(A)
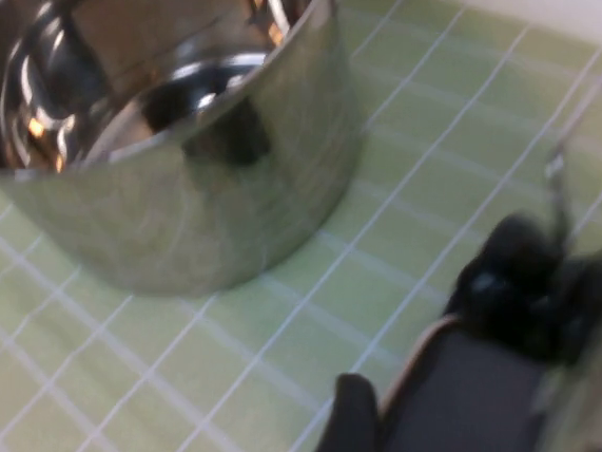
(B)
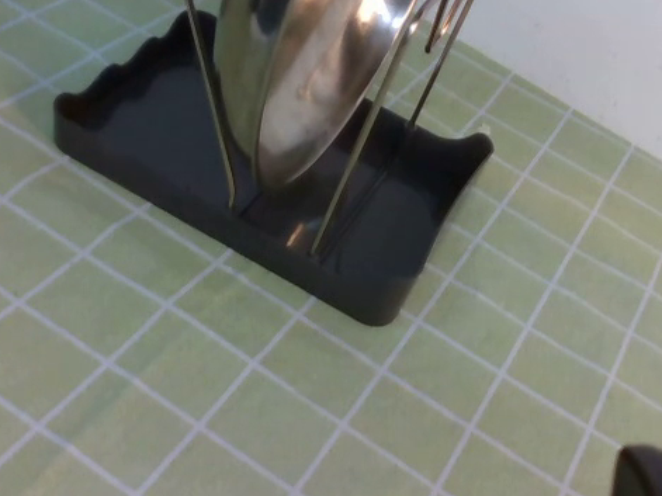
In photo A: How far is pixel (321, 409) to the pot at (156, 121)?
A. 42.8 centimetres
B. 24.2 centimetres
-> B
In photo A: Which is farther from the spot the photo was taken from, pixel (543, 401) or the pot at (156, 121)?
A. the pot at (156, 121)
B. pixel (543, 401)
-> A
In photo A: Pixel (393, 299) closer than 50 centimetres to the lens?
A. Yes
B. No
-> A
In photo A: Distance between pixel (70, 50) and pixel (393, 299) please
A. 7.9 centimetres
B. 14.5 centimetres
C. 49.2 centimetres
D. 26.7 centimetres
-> D
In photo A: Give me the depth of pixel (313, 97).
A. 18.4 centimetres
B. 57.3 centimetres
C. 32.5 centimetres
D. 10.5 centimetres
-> C
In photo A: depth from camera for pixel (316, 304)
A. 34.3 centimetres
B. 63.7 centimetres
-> A
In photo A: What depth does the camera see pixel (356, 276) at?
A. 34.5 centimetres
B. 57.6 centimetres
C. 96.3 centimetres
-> A
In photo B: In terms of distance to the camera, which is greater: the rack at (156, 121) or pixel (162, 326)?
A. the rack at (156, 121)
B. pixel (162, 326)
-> A
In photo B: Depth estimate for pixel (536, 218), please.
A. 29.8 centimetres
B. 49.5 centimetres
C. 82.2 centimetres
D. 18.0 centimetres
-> B
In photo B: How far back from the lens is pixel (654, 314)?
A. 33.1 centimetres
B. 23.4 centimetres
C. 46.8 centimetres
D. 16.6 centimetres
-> C
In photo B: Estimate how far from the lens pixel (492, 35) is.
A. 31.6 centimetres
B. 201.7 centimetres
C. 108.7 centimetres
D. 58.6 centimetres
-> D
